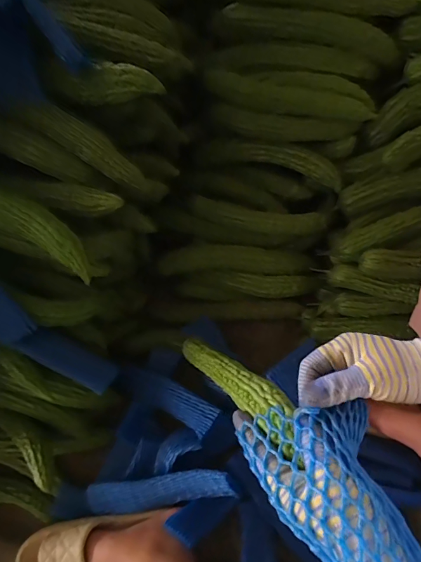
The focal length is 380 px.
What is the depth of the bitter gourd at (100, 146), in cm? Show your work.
Endpoints: (28, 105), (161, 196)
Actual size ~ 20.9 cm
Apparent size = sqrt((161 - 28)**2 + (196 - 105)**2) = 161 px
Depth = focal length * actual size / apparent size = 380 * 20.9 / 161 = 49.3 cm
